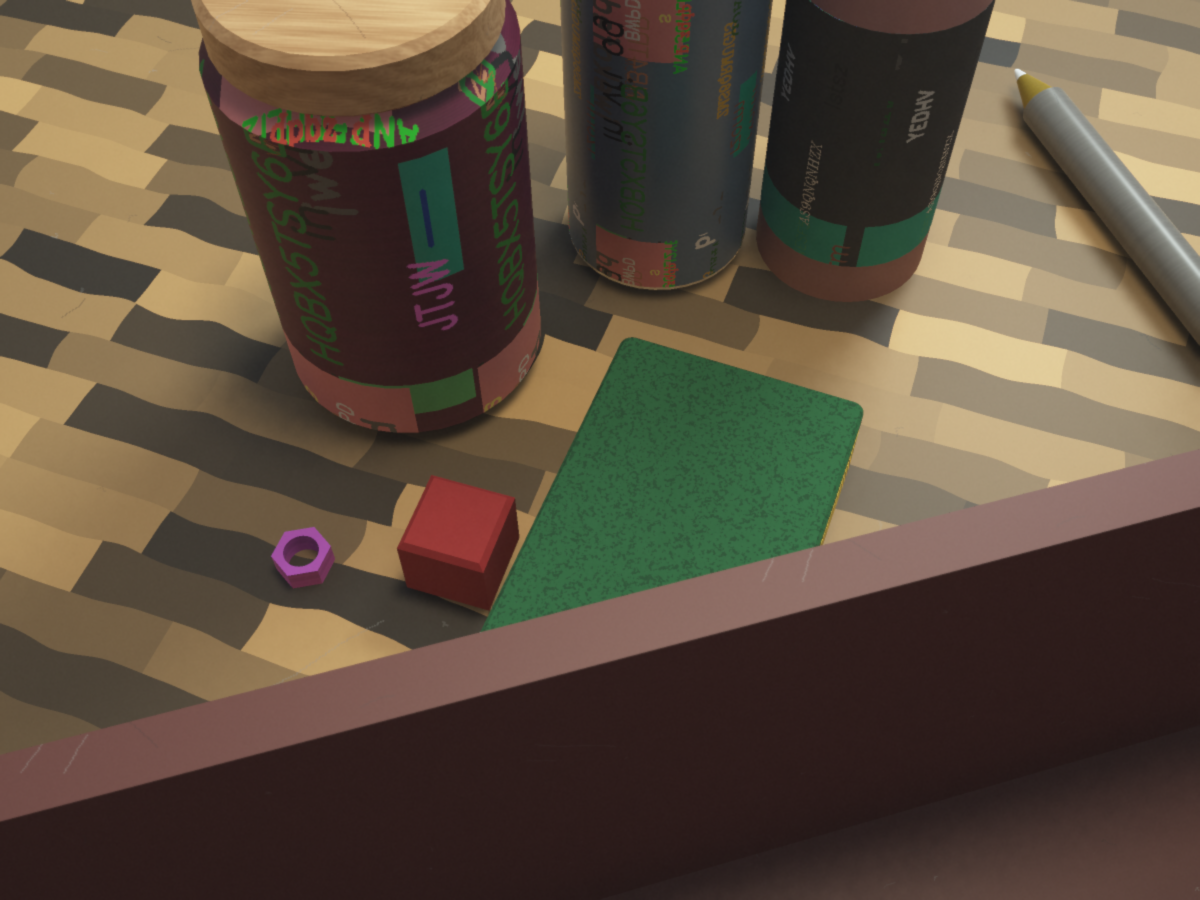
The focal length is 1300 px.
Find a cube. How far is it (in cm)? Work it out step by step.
Position in the image: (459, 542)
Edges: (442, 596), (474, 487)
Size in pixels = sqrt((474 - 442)**2 + (596 - 487)**2) = 114 px
Physical size ~ 2.8 cm
Depth = focal length * physical size / size in pixels = 1300 * 2.8 / 114 = 31.9 cm
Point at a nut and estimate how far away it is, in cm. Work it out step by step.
Position in the image: (296, 545)
Edges: (274, 562), (332, 552)
Size in pixels = sqrt((332 - 274)**2 + (562 - 552)**2) = 59 px
Physical size ~ 1.4 cm
Depth = focal length * physical size / size in pixels = 1300 * 1.4 / 59 = 30.8 cm
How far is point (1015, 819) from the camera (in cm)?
28.8
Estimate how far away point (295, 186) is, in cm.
27.5
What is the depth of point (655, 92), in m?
0.32
